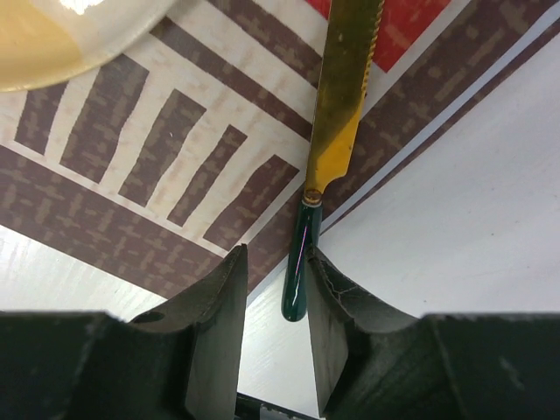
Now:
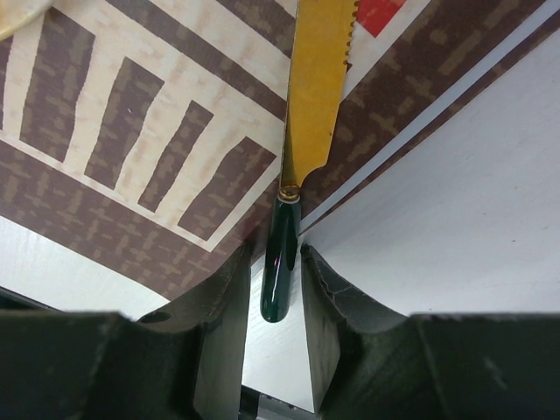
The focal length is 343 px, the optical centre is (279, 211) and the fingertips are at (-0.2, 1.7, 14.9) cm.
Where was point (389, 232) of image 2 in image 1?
[392, 232]
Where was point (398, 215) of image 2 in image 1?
[399, 217]
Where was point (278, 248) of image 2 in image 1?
[298, 250]
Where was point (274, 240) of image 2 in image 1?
[297, 242]
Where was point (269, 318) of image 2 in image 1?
[290, 318]
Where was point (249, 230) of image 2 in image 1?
[270, 238]
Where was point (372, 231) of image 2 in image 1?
[377, 232]
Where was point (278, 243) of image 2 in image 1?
[299, 246]
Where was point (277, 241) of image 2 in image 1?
[299, 243]
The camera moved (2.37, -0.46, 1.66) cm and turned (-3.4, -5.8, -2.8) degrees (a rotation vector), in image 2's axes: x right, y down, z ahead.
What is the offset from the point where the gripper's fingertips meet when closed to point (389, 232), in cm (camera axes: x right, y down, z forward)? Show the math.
In image 1: (392, 232)
Lens distortion: small
With the camera's turn undone = (392, 232) rotated by (3.4, 5.8, 2.8) degrees = (431, 219)
Shift in x = 431 - 389 = 42 px
Pixels from centre = 431 - 279 = 152 px
Depth = (focal length * move right - pixels from centre * move ahead) / shift = (343 * 2.37 - 152 * 1.66) / 42 = (812.91 - 252.32) / 42 = 560.59 / 42 = 13.3 cm
Right of the camera = (x - centre x) * depth / focal length = (389 - 279) * 13.3 / 343 = 4.3 cm
Down from the camera = (y - centre y) * depth / focal length = (232 - 211) * 13.3 / 343 = 0.8 cm
Offset = (right, down, depth) - fingertips = (4.3, 0.8, 13.3) - (-0.2, 1.7, 14.9) = (4.5, -0.9, -1.6) cm
Between the fingers? maybe
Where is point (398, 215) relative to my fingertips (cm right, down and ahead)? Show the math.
In image 1: (399, 217)
Lens distortion: small
With the camera's turn undone = (399, 217) rotated by (3.4, 5.8, 2.8) degrees = (440, 203)
Shift in x = 440 - 398 = 42 px
Pixels from centre = 440 - 279 = 161 px
Depth = (focal length * move right - pixels from centre * move ahead) / shift = (343 * 2.37 - 161 * 1.66) / 42 = (812.91 - 267.26) / 42 = 545.65 / 42 = 13.0 cm
Right of the camera = (x - centre x) * depth / focal length = (398 - 279) * 13.0 / 343 = 4.5 cm
Down from the camera = (y - centre y) * depth / focal length = (215 - 211) * 13.0 / 343 = 0.2 cm
Offset = (right, down, depth) - fingertips = (4.5, 0.2, 13.0) - (-0.2, 1.7, 14.9) = (4.7, -1.5, -1.9) cm
Between the fingers? no
